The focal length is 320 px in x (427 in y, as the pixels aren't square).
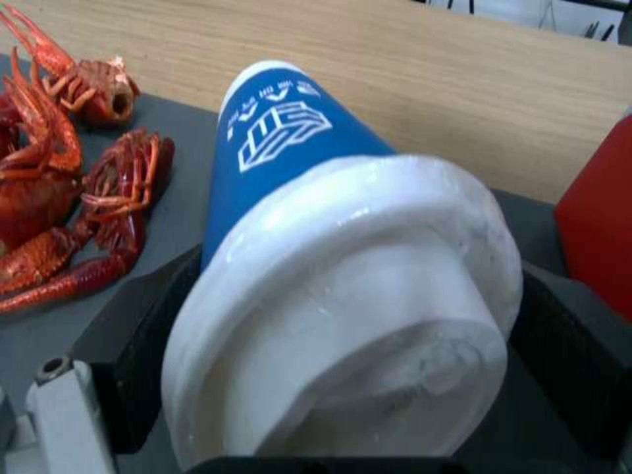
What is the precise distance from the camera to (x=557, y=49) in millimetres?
338

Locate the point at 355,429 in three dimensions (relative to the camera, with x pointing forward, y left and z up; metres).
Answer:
(0.072, -0.009, -0.033)

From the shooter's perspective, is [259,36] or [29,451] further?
[259,36]

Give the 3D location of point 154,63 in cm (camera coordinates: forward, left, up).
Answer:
(25.4, 12.9, 10.4)

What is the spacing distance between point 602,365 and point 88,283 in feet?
0.577

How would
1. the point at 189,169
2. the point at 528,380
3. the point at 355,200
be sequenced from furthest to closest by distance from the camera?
the point at 189,169 → the point at 528,380 → the point at 355,200

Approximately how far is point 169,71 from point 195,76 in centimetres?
2.1

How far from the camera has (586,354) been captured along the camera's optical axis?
7.6 cm

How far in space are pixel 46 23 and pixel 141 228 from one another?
234mm

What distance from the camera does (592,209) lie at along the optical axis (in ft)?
0.491

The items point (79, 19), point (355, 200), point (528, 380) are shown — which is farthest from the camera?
point (79, 19)

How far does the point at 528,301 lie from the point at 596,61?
0.357m

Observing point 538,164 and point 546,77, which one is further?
point 546,77

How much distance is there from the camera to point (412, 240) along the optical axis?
2.57 inches

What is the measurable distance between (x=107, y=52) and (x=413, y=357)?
0.982 feet

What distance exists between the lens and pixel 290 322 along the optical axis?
0.202ft

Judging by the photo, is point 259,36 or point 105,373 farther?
point 259,36

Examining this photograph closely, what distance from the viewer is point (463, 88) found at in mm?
271

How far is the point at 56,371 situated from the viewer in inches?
2.58

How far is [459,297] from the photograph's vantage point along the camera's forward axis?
0.066 m

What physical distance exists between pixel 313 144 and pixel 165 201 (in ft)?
0.401

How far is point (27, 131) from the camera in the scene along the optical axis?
0.525 feet

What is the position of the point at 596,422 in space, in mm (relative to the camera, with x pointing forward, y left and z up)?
(74, -65, -32)
